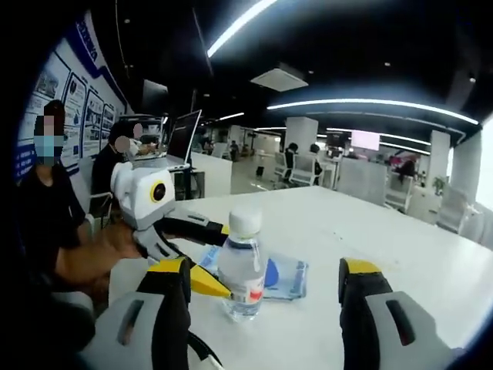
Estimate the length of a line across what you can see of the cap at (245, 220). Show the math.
Physical size ≈ 3.1 cm
Edge pixels: (229, 220), (261, 220)
Apparent size = 261 - 229 = 32 px
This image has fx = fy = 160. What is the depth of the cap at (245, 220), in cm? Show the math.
Distance = focal length · physical size / apparent size = 160 · 3.1 / 32 = 15.5 cm
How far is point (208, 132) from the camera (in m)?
5.048
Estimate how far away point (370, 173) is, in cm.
120.3
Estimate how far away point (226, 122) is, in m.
5.145
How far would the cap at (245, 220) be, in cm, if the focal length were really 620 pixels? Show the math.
Distance = focal length · physical size / apparent size = 620 · 3.1 / 32 = 60.1 cm
